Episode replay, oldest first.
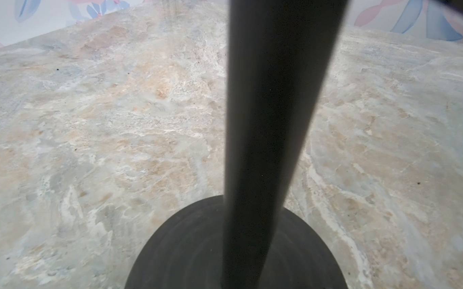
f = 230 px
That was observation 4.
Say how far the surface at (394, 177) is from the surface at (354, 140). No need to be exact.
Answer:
5 centimeters
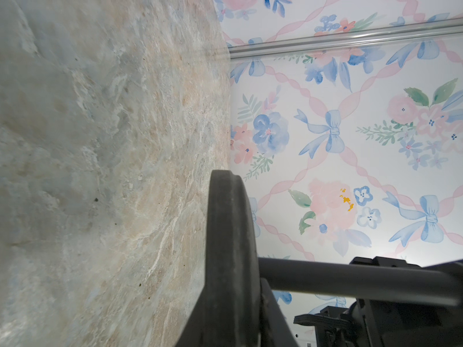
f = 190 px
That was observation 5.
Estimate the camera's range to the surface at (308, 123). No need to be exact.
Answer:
70 centimeters
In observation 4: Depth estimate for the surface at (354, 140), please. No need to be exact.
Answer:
21 centimeters
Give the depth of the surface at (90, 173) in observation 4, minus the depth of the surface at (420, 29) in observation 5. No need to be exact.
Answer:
-45 centimeters
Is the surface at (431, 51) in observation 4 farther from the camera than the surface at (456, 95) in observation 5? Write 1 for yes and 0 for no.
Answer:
0
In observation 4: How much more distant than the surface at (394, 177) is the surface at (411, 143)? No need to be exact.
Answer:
3 centimeters
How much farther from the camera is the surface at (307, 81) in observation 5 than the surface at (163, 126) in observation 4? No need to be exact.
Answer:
49 centimeters
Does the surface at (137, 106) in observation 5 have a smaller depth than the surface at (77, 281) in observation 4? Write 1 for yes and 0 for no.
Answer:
0
